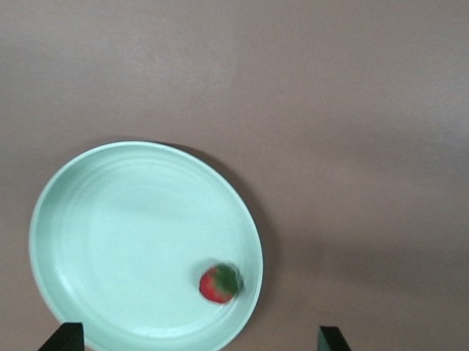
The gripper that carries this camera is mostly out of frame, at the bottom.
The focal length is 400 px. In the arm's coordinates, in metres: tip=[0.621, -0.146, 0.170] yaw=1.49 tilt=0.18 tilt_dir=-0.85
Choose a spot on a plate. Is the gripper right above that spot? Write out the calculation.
Plate: pixel (116, 246)
Where the gripper would land: (238, 231)
Offset right in the picture ≈ -0.110 m
Offset up in the picture ≈ -0.018 m
Picture right, in the arm's axes = (cos(yaw), sin(yaw)) = (cos(1.49), sin(1.49)) = (0.081, 0.997)
Picture up, in the arm's axes = (-sin(yaw), cos(yaw)) = (-0.997, 0.081)
Move = offset right * picture right + offset up * picture up = -0.110 * (0.081, 0.997) + (-0.018) * (-0.997, 0.081) = (0.009, -0.111) m
Target = tip + move = (0.621, -0.146) + (0.009, -0.111) = (0.630, -0.257) m
Distance to move = sqrt(0.009^2 + (-0.111)^2) = 0.111 m
Lined up (within 0.02 m)? 0.111 >= 0.02, so no
